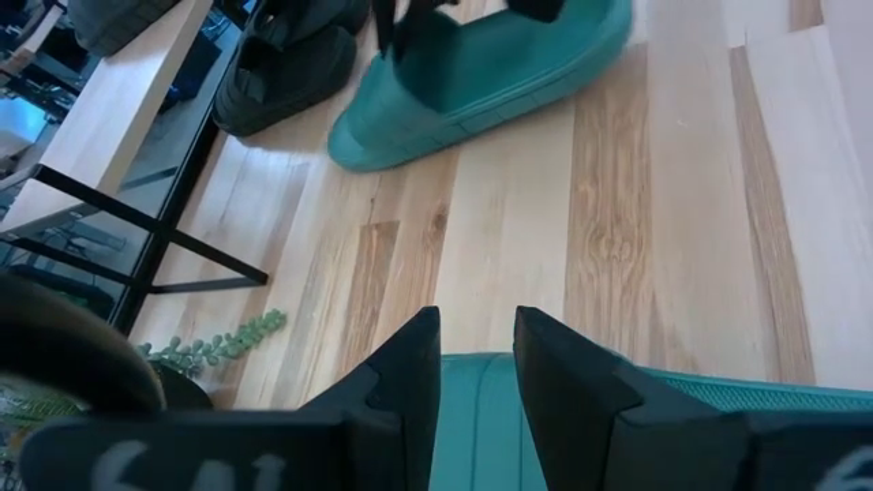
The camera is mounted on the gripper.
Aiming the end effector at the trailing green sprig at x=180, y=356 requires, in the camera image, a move down.
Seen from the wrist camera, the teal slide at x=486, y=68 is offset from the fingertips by one inch to the right.
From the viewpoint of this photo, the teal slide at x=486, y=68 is thirteen inches away.
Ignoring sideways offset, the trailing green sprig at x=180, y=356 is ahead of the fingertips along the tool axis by eight inches.
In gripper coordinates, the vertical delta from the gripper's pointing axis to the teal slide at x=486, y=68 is three inches up.
